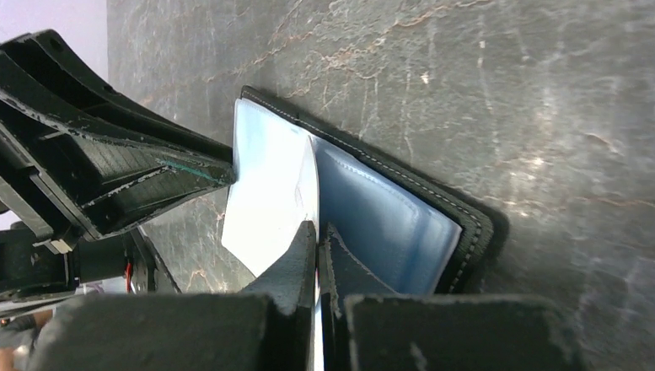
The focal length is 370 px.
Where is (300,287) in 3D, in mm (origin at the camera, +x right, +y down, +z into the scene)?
(-6, 23, 82)

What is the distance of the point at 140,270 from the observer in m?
0.43

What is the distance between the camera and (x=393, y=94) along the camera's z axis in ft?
0.43

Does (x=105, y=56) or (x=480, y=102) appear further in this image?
(x=105, y=56)

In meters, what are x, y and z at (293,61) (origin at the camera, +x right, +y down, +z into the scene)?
(-0.016, -0.061, 0.177)

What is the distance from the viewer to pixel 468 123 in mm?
109

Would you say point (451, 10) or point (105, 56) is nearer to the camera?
point (451, 10)

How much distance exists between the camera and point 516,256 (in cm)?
10.1

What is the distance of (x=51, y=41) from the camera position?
0.617 ft

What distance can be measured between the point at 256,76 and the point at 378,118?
99 millimetres

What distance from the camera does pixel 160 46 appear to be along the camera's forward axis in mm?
349

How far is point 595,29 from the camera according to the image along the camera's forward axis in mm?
84

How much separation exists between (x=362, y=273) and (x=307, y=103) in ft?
0.33

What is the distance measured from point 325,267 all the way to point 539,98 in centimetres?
7.1

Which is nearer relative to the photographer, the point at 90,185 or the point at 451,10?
the point at 451,10

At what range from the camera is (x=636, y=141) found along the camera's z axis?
79mm

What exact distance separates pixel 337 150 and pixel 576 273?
8.8 cm
